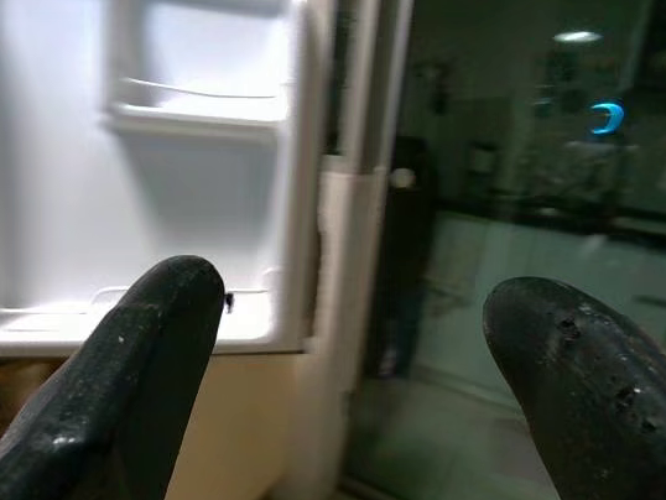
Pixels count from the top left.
Give the 3D distance separating the point at column 318, row 142 and the point at column 214, row 24.
=> 16.1 centimetres
Give the 3D distance separating the point at column 93, row 6 and the point at column 511, row 362.
=> 52.2 centimetres
Give the 3D distance separating the point at column 225, row 77 and the point at column 297, row 108.
=> 8.3 centimetres
